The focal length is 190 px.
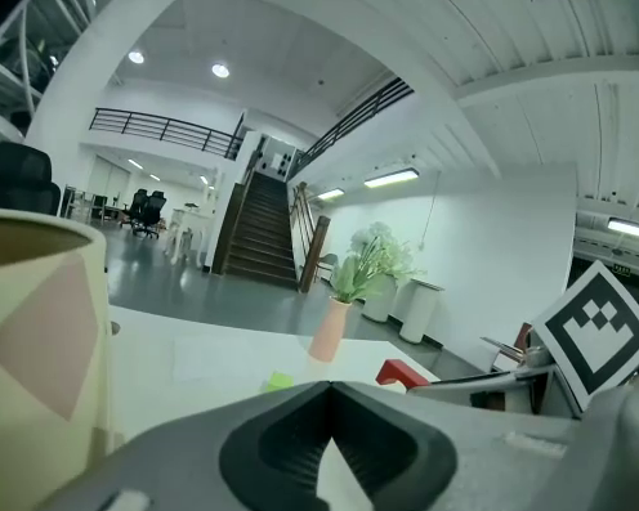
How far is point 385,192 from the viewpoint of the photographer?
3.652 m

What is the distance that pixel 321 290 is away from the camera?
363.2 cm

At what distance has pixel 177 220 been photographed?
7.993 ft

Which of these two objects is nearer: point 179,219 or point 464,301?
point 464,301

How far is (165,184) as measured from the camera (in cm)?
491.7

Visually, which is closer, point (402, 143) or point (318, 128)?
point (402, 143)

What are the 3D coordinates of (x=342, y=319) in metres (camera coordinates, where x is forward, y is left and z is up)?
(0.359, -0.044, -0.124)

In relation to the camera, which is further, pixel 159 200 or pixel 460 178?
pixel 159 200

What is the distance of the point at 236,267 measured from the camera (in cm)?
275.2

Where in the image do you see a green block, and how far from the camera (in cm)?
(278, 380), 22.0 cm

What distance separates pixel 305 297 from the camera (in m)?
2.786

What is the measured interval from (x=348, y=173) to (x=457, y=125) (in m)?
2.300

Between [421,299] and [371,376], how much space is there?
2.013 metres

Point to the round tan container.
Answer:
(4, 367)

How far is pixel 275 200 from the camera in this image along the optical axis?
488.8 centimetres

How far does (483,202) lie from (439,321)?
1.618 m

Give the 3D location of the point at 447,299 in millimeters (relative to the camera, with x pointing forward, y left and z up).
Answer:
(2105, -1601, -508)

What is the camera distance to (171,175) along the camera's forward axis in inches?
195.89

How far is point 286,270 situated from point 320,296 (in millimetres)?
713
